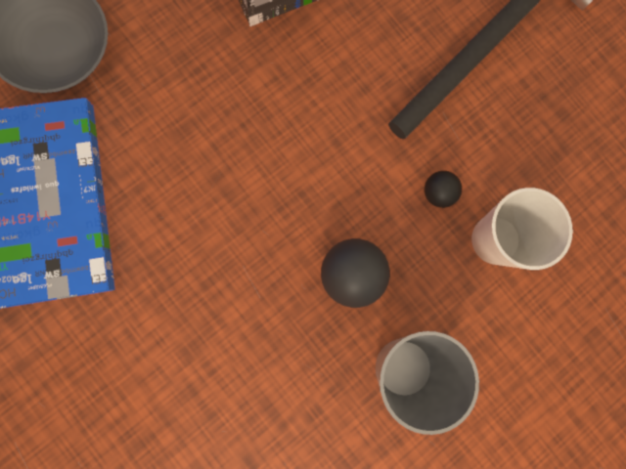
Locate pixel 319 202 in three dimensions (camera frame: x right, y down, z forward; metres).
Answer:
(0.007, -0.034, 0.586)

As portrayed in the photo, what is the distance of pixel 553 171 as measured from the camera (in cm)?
60.2

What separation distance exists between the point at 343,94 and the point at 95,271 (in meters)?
0.32

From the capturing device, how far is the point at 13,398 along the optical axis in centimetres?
54.7

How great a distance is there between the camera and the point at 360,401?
22.08 inches

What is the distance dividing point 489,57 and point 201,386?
482 mm

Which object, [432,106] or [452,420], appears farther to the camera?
[432,106]

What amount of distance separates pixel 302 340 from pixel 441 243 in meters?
0.18

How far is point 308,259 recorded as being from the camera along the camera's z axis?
57.8 cm

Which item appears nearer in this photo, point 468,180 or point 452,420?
point 452,420

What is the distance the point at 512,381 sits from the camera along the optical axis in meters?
0.57

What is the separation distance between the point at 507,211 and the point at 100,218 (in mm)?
420

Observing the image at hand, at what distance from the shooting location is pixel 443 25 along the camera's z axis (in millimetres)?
619

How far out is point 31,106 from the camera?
0.56 m

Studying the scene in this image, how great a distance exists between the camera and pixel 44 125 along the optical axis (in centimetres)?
56.3

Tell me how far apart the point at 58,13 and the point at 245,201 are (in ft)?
0.95

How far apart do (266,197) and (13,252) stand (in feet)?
0.84

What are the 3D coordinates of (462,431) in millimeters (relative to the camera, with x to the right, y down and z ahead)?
(156, 206, 561)

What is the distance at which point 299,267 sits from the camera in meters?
0.58

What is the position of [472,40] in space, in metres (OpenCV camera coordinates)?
(0.178, -0.215, 0.596)
